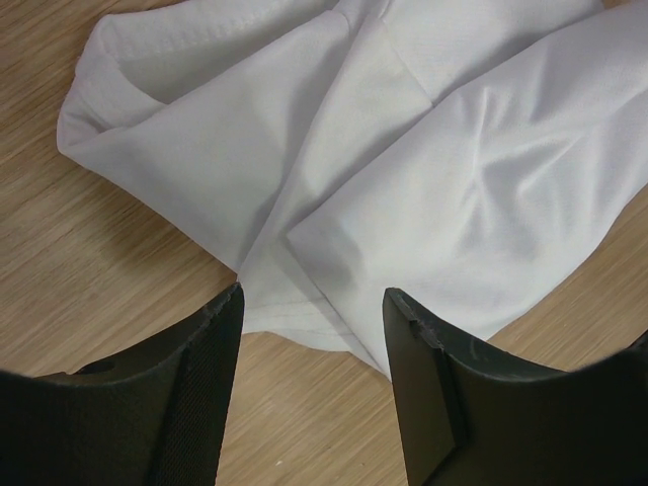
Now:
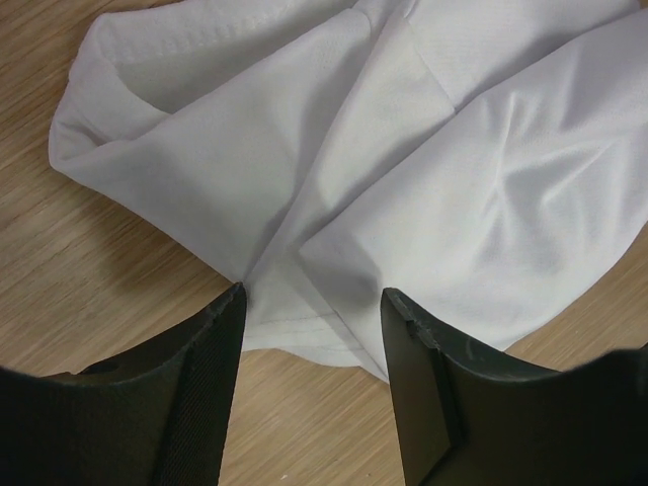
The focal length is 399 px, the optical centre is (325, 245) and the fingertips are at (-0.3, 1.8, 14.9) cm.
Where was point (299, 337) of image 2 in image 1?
[290, 321]
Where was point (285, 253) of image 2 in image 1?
[274, 238]
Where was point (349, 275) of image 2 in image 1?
[335, 260]
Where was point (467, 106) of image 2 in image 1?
[443, 101]
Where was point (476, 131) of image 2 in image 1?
[452, 123]
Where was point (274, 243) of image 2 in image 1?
[265, 230]
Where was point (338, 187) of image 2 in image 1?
[323, 176]
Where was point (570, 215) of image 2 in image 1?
[546, 203]
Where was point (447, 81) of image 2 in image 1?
[423, 77]
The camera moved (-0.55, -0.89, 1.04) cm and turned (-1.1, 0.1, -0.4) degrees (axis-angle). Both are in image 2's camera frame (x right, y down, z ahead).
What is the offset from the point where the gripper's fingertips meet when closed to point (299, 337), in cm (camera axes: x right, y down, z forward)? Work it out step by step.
Match in image 1: (290, 321)
Lens distortion: small
Without the rotation = (290, 321) rotated by (1.1, -0.1, 0.4) degrees = (289, 313)
Disparity in y = 313 - 337 = -24 px
Pixels from centre = 313 - 245 = 68 px
Depth = (focal length * move down - pixels from centre * move ahead) / disparity = (399 * (-0.89) - 68 * 1.04) / (-24) = (-355.11 - 70.72) / (-24) = -425.83 / (-24) = 17.7 cm
Right of the camera = (x - centre x) * depth / focal length = (299 - 325) * 17.7 / 399 = -1.2 cm
Down from the camera = (y - centre y) * depth / focal length = (337 - 245) * 17.7 / 399 = 4.1 cm
Offset = (right, down, depth) - fingertips = (-1.2, 4.1, 17.7) - (-0.3, 1.8, 14.9) = (-0.9, 2.3, 2.8) cm
Between the fingers? no
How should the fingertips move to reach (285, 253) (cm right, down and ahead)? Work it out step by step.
Match in image 1: (274, 238)
Lens distortion: small
Without the rotation = (274, 238) rotated by (1.1, -0.1, 0.4) degrees = (273, 230)
Disparity in y = 230 - 253 = -23 px
Pixels from centre = 230 - 245 = -15 px
Depth = (focal length * move down - pixels from centre * move ahead) / disparity = (399 * (-0.89) - (-15) * 1.04) / (-23) = (-355.11 - (-15.6)) / (-23) = -339.51 / (-23) = 14.8 cm
Right of the camera = (x - centre x) * depth / focal length = (285 - 325) * 14.8 / 399 = -1.5 cm
Down from the camera = (y - centre y) * depth / focal length = (253 - 245) * 14.8 / 399 = 0.3 cm
Offset = (right, down, depth) - fingertips = (-1.5, 0.3, 14.8) - (-0.3, 1.8, 14.9) = (-1.2, -1.5, -0.1) cm
Between the fingers? maybe
